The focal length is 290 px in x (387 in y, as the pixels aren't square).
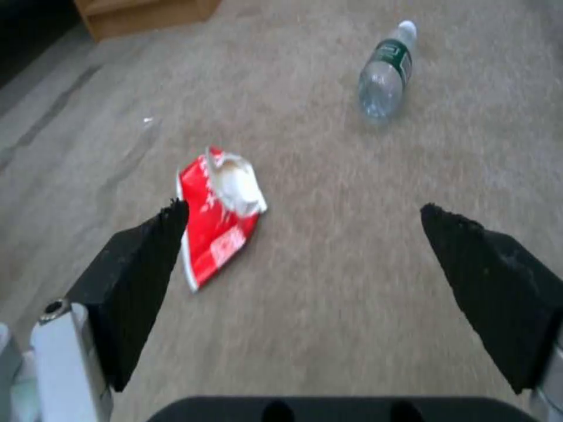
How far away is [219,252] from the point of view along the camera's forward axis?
1.053 feet

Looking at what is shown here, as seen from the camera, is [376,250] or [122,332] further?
[376,250]

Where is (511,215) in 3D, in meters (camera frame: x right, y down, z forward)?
(0.223, 0.002, 0.275)

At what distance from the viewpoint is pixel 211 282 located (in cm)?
31.2

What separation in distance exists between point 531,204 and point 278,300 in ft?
0.843

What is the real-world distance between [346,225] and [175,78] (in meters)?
0.499

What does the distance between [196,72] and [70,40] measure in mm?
622

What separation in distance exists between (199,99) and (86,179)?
0.223 meters

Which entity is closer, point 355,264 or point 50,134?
point 355,264

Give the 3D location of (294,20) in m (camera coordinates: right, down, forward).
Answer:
(0.030, -0.336, 0.661)

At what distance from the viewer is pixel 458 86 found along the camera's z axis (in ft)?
1.319

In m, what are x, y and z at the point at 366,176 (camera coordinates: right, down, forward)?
(0.102, -0.033, 0.347)

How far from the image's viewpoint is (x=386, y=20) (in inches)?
22.27

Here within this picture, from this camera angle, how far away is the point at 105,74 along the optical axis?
28.25 inches

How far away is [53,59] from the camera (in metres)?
0.860

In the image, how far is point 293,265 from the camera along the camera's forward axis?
301 millimetres

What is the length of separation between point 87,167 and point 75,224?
0.116m

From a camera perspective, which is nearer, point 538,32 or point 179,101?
point 538,32

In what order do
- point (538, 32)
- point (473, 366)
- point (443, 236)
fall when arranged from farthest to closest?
point (538, 32), point (473, 366), point (443, 236)

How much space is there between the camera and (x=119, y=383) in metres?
0.078

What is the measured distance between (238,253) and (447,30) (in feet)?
1.541

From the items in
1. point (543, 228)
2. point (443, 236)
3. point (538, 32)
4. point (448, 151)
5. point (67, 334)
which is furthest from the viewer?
point (538, 32)

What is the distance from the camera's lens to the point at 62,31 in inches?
39.87
